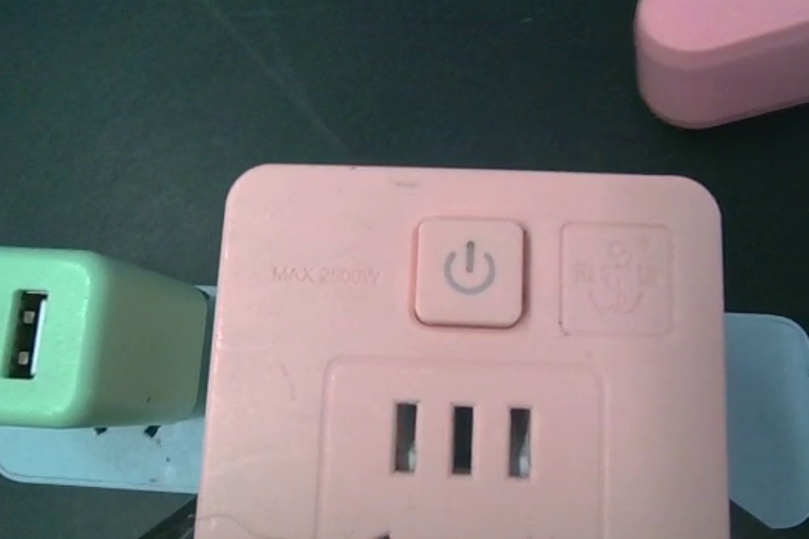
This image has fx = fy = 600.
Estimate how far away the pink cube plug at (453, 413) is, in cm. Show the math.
True size ~ 5.8 cm
Opposite edges: (209, 413), (723, 413)
Size in the image = 723 - 209 = 514 px
Distance = focal length * true size / size in the image = 600 * 5.8 / 514 = 6.8 cm
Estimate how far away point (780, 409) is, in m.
0.122
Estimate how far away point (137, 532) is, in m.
0.149
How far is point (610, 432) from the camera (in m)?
0.066
